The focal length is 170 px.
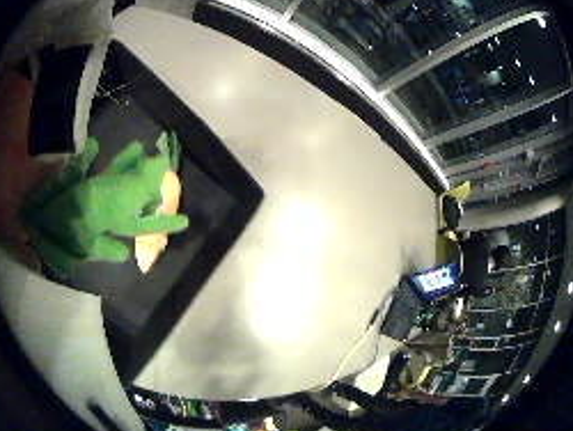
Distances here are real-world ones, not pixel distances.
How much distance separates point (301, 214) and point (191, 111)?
1.032 ft

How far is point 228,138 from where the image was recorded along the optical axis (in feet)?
1.08

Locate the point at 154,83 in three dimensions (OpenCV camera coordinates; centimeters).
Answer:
(-18.7, -17.2, 15.2)

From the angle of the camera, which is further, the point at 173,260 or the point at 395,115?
the point at 395,115

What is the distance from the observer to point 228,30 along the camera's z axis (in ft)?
3.40

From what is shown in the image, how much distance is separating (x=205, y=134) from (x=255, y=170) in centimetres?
17.2

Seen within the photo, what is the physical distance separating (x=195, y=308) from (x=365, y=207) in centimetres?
53.5

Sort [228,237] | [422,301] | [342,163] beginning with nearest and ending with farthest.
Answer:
[228,237]
[342,163]
[422,301]

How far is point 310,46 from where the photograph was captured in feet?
3.15

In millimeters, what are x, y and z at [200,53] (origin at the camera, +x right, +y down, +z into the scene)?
(-226, -400, 283)

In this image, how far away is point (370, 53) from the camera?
143.7cm

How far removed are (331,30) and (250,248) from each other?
2.24 meters

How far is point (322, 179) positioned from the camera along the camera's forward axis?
45.0cm

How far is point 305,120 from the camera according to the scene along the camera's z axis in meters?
0.43

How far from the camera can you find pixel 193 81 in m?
0.28

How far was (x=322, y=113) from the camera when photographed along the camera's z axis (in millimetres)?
465

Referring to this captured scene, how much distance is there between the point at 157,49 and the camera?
0.730 feet

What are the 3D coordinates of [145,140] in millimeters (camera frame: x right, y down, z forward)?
(-267, -127, 242)

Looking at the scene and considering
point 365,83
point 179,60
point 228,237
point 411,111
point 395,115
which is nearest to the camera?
point 228,237

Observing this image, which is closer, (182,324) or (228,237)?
(228,237)

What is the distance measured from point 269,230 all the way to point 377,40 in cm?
258.1

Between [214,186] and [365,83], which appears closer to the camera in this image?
[214,186]

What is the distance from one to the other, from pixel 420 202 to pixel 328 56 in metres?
1.39
